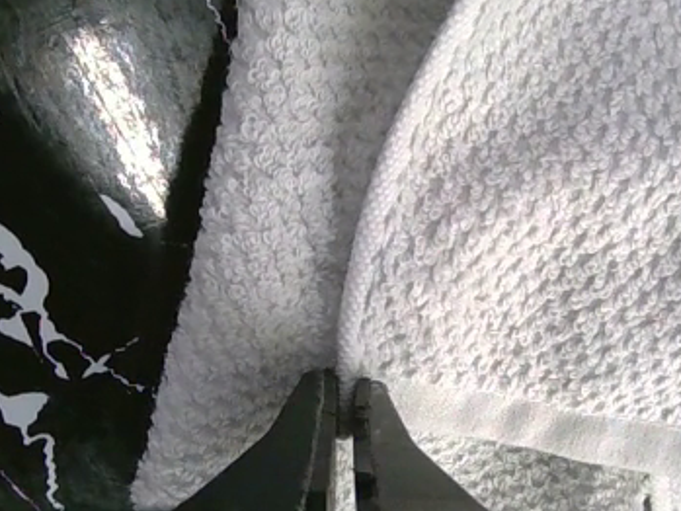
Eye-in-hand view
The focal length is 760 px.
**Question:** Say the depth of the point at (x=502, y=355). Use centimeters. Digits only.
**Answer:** 14.4

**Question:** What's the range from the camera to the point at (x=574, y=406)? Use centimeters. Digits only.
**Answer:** 15.1

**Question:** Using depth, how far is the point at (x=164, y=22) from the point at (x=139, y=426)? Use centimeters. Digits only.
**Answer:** 7.5

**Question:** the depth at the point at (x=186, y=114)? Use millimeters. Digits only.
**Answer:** 136

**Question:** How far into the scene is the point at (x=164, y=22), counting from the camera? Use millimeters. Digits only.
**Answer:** 130

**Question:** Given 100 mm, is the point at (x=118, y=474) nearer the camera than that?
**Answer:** no

